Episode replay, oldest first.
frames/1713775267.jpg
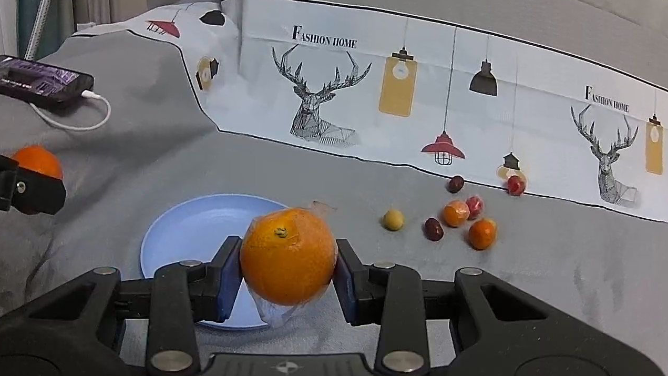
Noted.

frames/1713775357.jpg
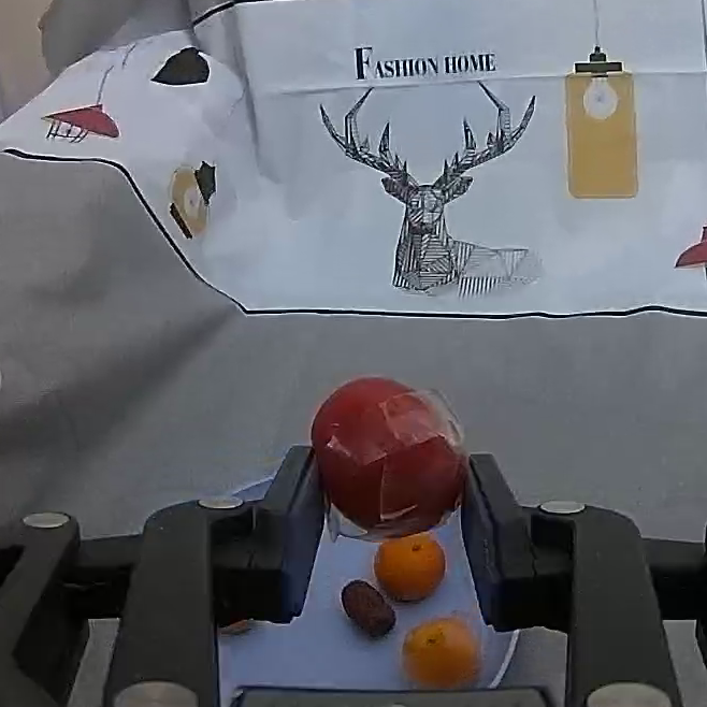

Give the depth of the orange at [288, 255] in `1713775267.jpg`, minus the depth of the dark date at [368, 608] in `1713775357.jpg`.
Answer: -27 centimeters
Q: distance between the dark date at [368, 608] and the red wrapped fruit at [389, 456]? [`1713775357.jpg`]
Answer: ~29 centimeters
